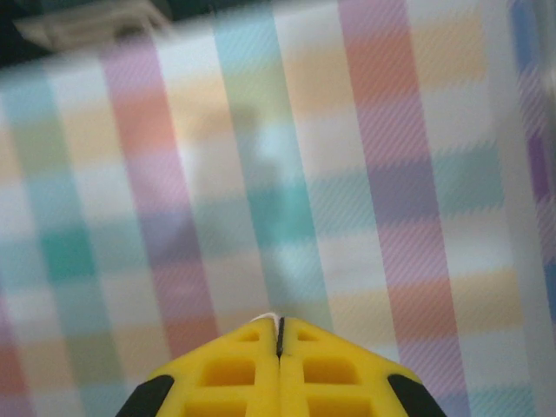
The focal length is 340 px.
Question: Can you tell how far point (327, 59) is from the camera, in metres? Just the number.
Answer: 0.471

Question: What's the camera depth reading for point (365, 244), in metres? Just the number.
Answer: 0.491

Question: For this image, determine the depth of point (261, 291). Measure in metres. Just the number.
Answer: 0.514

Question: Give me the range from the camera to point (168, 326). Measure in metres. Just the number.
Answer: 0.536

